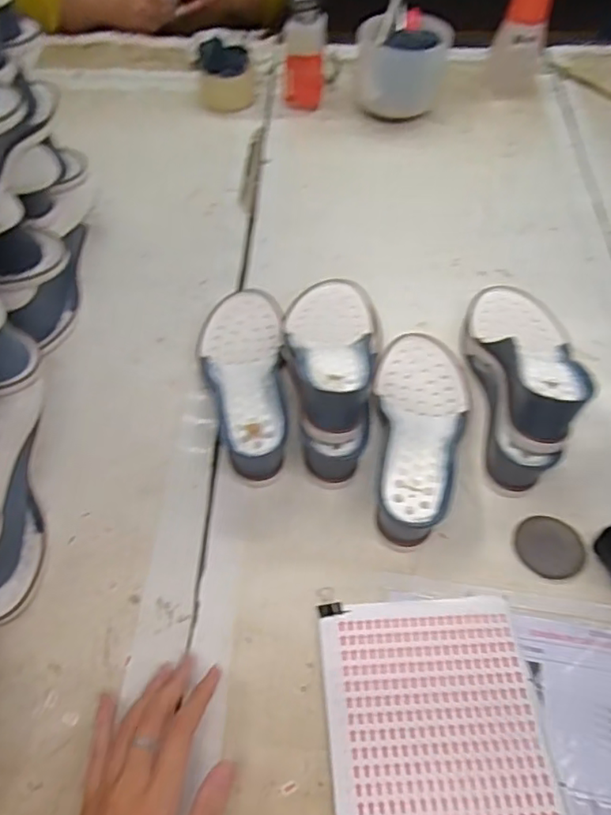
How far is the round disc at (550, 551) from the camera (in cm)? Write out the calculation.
Endpoints: (513, 547), (585, 547)
Physical size: about 6.0 cm
Size in the image = 585 - 513 = 72 px
Focal length: about 580 px
Distance = focal length * physical size / size in the image = 580 * 6.0 / 72 = 48.3 cm
